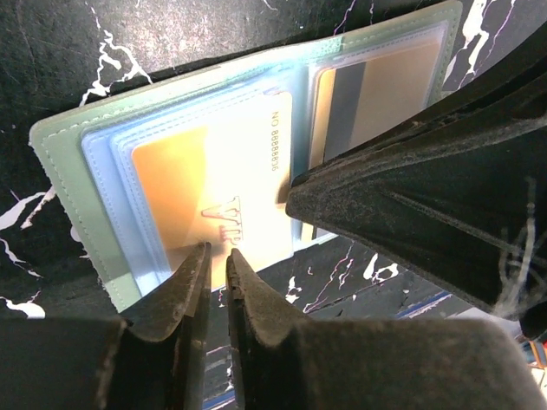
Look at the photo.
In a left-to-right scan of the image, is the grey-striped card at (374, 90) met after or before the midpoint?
After.
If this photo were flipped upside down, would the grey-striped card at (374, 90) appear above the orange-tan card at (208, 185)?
No.
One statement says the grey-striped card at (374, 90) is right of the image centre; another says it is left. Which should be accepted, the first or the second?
The first.
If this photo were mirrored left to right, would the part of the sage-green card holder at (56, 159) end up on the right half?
Yes.
